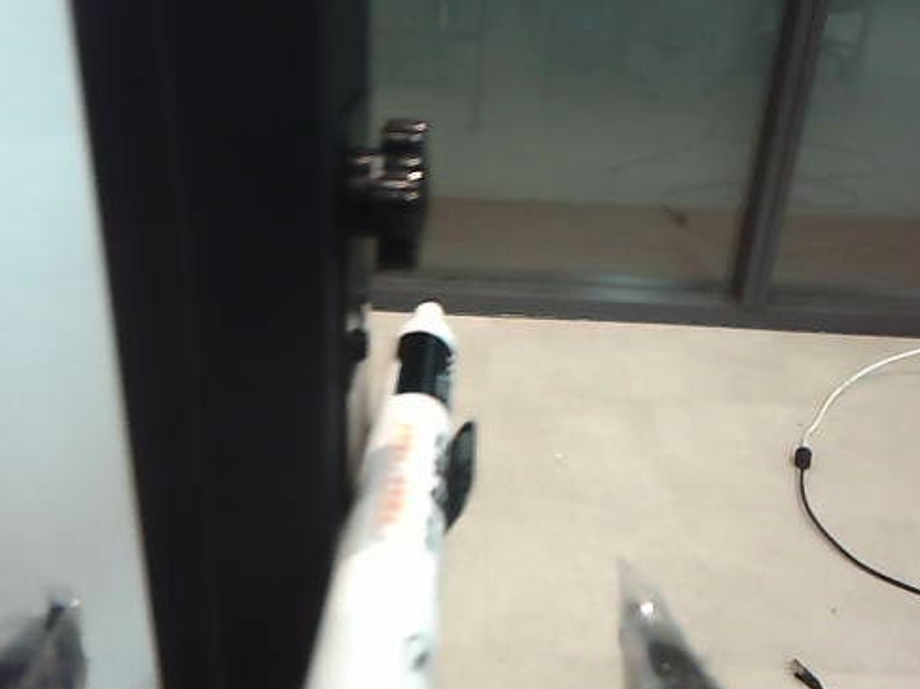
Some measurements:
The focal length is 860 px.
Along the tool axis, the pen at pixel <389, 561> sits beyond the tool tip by 1.7 cm.
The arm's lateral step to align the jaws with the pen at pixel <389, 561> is 0.3 cm right.
